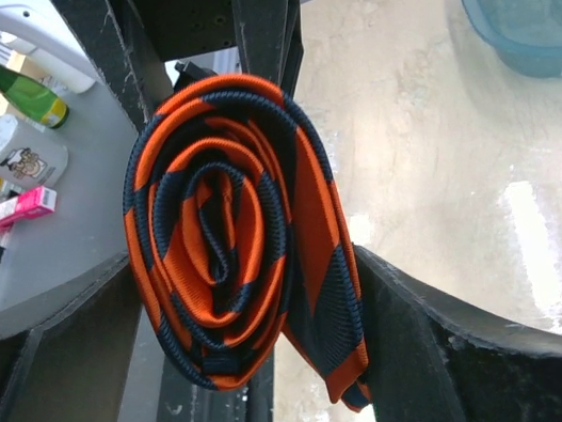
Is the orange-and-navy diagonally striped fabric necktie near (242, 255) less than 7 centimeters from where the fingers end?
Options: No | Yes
Yes

